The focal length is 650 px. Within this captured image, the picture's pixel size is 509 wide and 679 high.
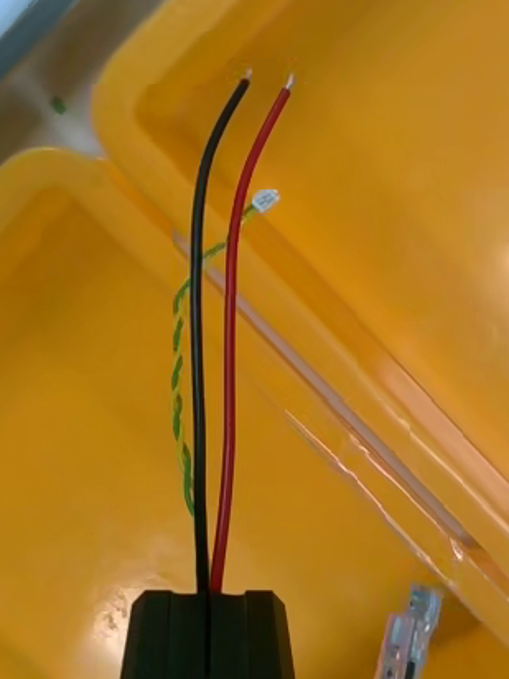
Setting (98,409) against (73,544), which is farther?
(73,544)

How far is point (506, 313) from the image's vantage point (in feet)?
1.010

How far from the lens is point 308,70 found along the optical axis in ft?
0.903

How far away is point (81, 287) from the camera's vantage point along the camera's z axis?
306 millimetres

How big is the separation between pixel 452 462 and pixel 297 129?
0.504 feet

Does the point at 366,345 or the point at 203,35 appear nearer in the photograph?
the point at 203,35

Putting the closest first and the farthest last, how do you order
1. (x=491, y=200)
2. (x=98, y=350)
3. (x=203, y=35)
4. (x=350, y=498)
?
(x=203, y=35) → (x=491, y=200) → (x=98, y=350) → (x=350, y=498)

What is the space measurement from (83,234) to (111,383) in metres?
0.075

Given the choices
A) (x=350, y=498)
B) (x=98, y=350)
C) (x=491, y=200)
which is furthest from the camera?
(x=350, y=498)

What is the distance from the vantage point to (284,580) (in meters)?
0.355

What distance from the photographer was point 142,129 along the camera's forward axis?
224 mm

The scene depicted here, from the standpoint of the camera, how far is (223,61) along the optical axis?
0.270 meters

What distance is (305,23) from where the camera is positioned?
0.884ft

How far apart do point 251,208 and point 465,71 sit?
0.108 metres

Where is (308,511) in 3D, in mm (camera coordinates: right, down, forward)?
(27, 88, 342)

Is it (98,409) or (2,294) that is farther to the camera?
(98,409)

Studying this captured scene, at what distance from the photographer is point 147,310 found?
309mm

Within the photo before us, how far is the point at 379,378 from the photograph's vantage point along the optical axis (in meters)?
0.266

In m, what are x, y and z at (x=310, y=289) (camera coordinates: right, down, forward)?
(0.023, -0.021, 0.273)

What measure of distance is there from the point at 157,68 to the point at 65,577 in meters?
0.274

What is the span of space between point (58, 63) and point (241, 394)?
0.176 meters

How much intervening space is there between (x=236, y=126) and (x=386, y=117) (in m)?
0.065

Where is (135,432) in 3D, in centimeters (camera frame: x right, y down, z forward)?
(-6.0, 4.7, 32.9)
